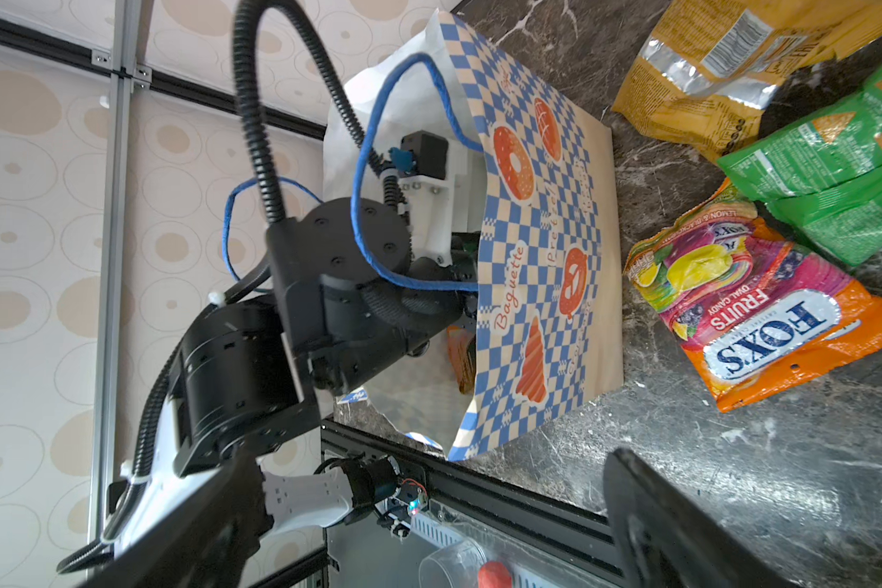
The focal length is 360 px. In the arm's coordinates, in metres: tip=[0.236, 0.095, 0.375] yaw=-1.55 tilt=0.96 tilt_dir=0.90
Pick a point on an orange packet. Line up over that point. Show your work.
Orange packet: at (770, 318)
Spot straight below the gripper: (702, 348)
Gap right in the picture: about 0.048 m
Gap up in the picture: about 0.028 m
Picture right, in the arm's axes = (cos(yaw), sin(yaw)) = (cos(-1.55), sin(-1.55)) = (0.021, -1.000)
Picture up, in the arm's axes = (-sin(yaw), cos(yaw)) = (1.000, 0.021)
Move = gap right * picture right + gap up * picture up = 0.048 * (0.021, -1.000) + 0.028 * (1.000, 0.021) = (0.029, -0.047) m
New position = tip + move = (0.236, 0.095) + (0.029, -0.047) = (0.265, 0.048) m
Distance to move = sqrt(0.029^2 + (-0.047)^2) = 0.055 m
Lined up before the move (within 0.02 m)? 0.055 >= 0.02, so no
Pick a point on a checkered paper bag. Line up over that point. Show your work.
Checkered paper bag: at (549, 256)
Spot straight below the gripper: (702, 348)
Gap right in the picture: about -0.055 m
Gap up in the picture: about 0.071 m
Picture right, in the arm's axes = (cos(yaw), sin(yaw)) = (cos(-1.55), sin(-1.55)) = (0.021, -1.000)
Picture up, in the arm's axes = (-sin(yaw), cos(yaw)) = (1.000, 0.021)
Move = gap right * picture right + gap up * picture up = -0.055 * (0.021, -1.000) + 0.071 * (1.000, 0.021) = (0.070, 0.056) m
New position = tip + move = (0.236, 0.095) + (0.070, 0.056) = (0.306, 0.151) m
Distance to move = sqrt(0.070^2 + 0.056^2) = 0.090 m
Lined up before the move (within 0.02 m)? 0.090 >= 0.02, so no
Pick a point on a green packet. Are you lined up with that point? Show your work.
Green packet: at (855, 135)
Spot straight below the gripper: (702, 348)
Gap right in the picture: about 0.097 m
Gap up in the picture: about 0.144 m
Picture right, in the arm's axes = (cos(yaw), sin(yaw)) = (cos(-1.55), sin(-1.55)) = (0.021, -1.000)
Picture up, in the arm's axes = (-sin(yaw), cos(yaw)) = (1.000, 0.021)
Move = gap right * picture right + gap up * picture up = 0.097 * (0.021, -1.000) + 0.144 * (1.000, 0.021) = (0.146, -0.094) m
New position = tip + move = (0.236, 0.095) + (0.146, -0.094) = (0.382, 0.001) m
Distance to move = sqrt(0.146^2 + (-0.094)^2) = 0.174 m
Lined up (within 0.02 m)? 0.174 >= 0.02, so no
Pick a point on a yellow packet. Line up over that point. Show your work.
Yellow packet: at (739, 29)
Spot straight below the gripper: (702, 348)
Gap right in the picture: about 0.042 m
Gap up in the picture: about 0.250 m
Picture right, in the arm's axes = (cos(yaw), sin(yaw)) = (cos(-1.55), sin(-1.55)) = (0.021, -1.000)
Picture up, in the arm's axes = (-sin(yaw), cos(yaw)) = (1.000, 0.021)
Move = gap right * picture right + gap up * picture up = 0.042 * (0.021, -1.000) + 0.250 * (1.000, 0.021) = (0.251, -0.037) m
New position = tip + move = (0.236, 0.095) + (0.251, -0.037) = (0.487, 0.058) m
Distance to move = sqrt(0.251^2 + (-0.037)^2) = 0.254 m
Lined up before the move (within 0.02 m)? 0.254 >= 0.02, so no
